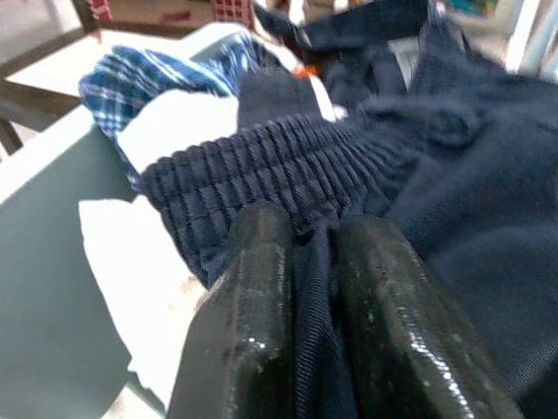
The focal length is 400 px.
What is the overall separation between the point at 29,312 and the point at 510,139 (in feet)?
0.899

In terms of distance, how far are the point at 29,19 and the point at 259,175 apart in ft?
3.683

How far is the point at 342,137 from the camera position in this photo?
0.129m

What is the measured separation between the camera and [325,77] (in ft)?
0.808

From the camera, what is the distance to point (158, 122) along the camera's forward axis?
193 millimetres

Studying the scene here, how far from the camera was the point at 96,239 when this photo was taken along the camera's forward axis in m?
0.172

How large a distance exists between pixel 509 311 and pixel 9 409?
0.294 meters

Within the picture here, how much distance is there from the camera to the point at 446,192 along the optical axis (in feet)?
0.345

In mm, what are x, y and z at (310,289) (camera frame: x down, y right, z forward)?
(16, 6, 83)

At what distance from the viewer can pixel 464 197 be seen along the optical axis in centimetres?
10.3

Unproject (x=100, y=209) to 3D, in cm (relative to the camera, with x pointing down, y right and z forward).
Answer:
(0.0, -7.7, 17.4)

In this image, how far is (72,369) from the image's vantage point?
0.969 ft

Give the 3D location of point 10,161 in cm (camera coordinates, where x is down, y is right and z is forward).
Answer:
(-2.9, -16.1, 24.2)

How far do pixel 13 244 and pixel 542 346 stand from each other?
0.257 m

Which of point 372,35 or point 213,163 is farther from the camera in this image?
point 372,35

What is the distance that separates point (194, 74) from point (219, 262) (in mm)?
181

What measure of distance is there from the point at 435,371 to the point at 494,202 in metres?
0.063

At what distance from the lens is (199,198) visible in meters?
0.111

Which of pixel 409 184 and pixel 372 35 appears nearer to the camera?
pixel 409 184

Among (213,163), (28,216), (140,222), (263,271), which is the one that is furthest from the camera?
(28,216)

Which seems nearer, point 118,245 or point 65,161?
point 118,245

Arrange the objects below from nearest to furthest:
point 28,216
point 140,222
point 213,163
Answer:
point 213,163
point 140,222
point 28,216

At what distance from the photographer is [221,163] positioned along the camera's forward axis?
0.114 meters
